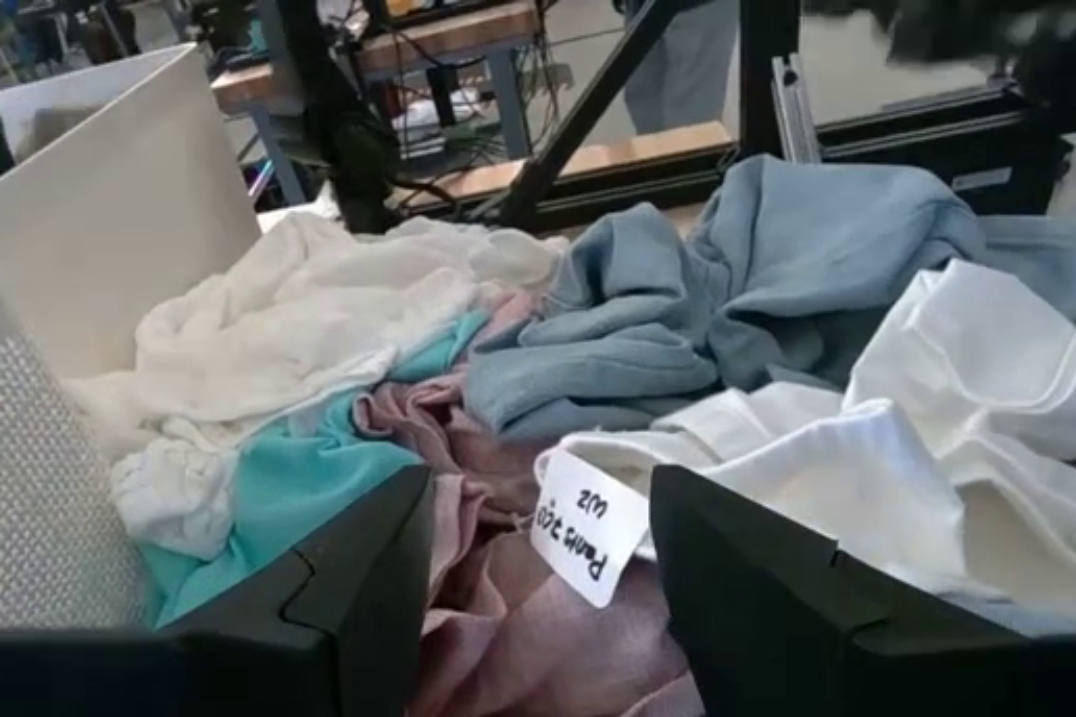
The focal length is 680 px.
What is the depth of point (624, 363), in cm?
25.4
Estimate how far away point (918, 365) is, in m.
0.231
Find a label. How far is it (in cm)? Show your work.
Position in the image: (595, 530)
Edge pixels: (557, 571), (606, 475)
Apparent size = sqrt((606 - 557)^2 + (571 - 475)^2) = 108 px
Physical size: about 3.4 cm
Distance = focal length * physical size / apparent size = 680 * 3.4 / 108 = 21.4 cm
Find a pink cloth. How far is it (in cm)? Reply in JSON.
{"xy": [486, 628], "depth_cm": 20.4}
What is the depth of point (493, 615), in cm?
21.2
